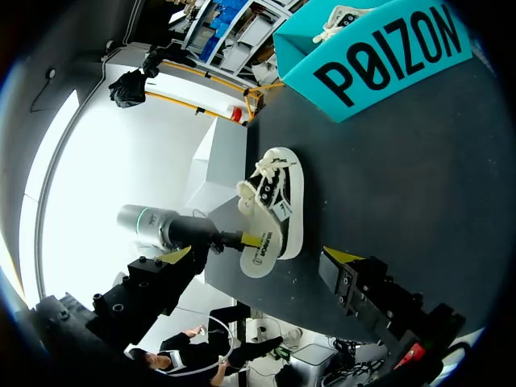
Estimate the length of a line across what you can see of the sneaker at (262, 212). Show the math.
Real span ≈ 11.9 cm
Edge pixels: (241, 212), (301, 212)
Apparent span = 301 − 241 = 60 px
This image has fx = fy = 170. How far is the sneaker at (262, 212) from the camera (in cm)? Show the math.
Depth = focal length × real span / apparent span = 170 × 11.9 / 60 = 33.7 cm
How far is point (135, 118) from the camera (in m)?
1.52
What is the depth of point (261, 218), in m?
0.31
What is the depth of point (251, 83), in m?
2.17
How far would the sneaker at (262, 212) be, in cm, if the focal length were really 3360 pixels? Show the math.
Depth = focal length × real span / apparent span = 3360 × 11.9 / 60 = 666.4 cm
